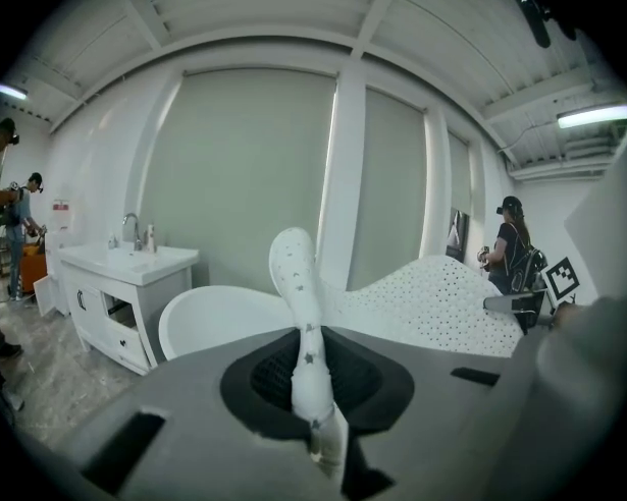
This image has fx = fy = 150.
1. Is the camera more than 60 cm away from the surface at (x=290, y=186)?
Yep
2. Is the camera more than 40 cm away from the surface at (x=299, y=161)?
Yep
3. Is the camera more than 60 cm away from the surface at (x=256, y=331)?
Yep
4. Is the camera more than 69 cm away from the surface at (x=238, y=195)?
Yep
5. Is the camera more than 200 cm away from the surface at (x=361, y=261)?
Nope
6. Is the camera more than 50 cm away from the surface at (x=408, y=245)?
Yep
